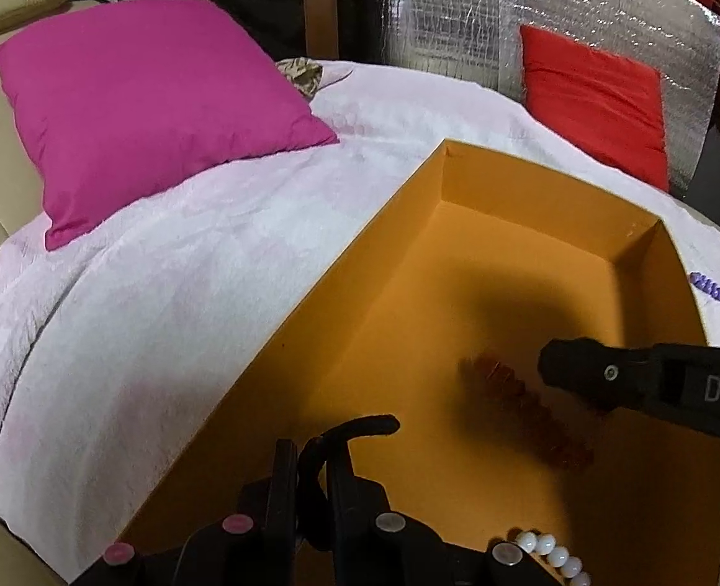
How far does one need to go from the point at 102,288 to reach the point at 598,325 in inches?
14.38

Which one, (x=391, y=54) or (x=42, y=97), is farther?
(x=391, y=54)

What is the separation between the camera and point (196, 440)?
0.337 ft

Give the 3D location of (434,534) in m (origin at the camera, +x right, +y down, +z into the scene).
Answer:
(0.018, 0.052, 0.070)

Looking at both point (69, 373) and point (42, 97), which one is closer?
point (69, 373)

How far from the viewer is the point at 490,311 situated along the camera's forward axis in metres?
0.228

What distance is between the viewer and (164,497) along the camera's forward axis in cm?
9.0

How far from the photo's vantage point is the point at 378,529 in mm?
71

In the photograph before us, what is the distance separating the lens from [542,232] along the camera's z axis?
305 mm

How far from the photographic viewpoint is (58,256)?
288 mm

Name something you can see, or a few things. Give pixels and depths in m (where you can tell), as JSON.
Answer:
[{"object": "magenta cushion", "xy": [144, 105], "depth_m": 0.338}, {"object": "silver foil sheet", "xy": [461, 6]}, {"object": "black hair band", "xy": [368, 426]}, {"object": "pink blanket", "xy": [157, 298], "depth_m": 0.239}, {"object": "white bead bracelet", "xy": [560, 560]}, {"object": "orange box", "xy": [368, 273], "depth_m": 0.205}]

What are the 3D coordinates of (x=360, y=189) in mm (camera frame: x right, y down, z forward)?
(3, -100, 359)

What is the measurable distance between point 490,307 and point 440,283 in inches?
1.46

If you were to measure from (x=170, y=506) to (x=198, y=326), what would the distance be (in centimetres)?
13.9

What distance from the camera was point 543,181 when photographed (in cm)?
28.1

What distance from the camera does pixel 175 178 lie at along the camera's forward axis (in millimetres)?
373

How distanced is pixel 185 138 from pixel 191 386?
30.5 centimetres

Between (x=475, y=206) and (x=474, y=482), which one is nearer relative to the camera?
(x=474, y=482)
